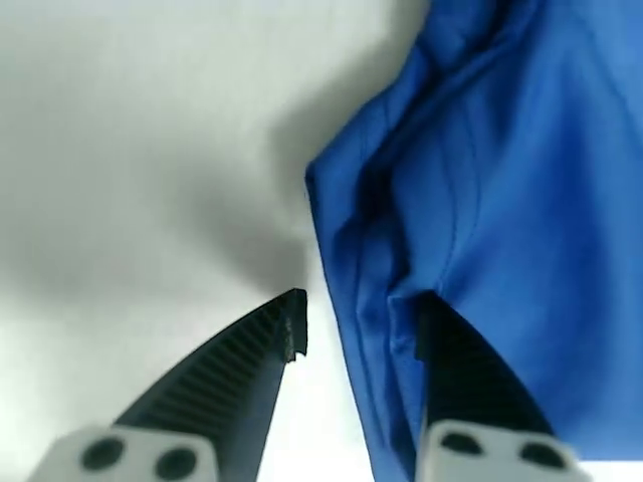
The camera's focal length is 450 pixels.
How far does the blue shirt at pixel (x=522, y=201) lie from the point of view of this shot? A rough figure will do.
=> The depth is 116 millimeters.
At what distance from the camera does the surface at (x=134, y=118) appear? A rough figure will do.
=> I'd say 108 millimeters.
How far is the blue shirt at pixel (x=522, y=201) away from the surface at (x=134, y=118)? A rough figure will do.
=> Roughly 97 millimeters in a straight line.
Less than 49 millimeters from the camera: is that where the surface at (x=601, y=176) is?
=> no
Is the camera closer to the surface at (x=619, y=137) than to the surface at (x=74, y=344)?
=> yes
Please verify whether the lens is less than 80 millimeters from the surface at (x=355, y=391).
=> no
Estimate the distance from the camera to the surface at (x=211, y=376). A rough figure will do.
=> Approximately 95 millimeters.
